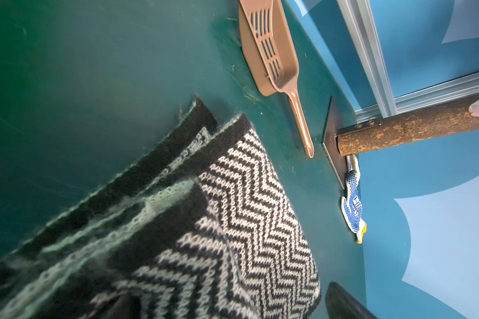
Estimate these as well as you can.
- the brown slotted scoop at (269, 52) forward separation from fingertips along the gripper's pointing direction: 0.19 m.
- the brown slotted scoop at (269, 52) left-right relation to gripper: Right.
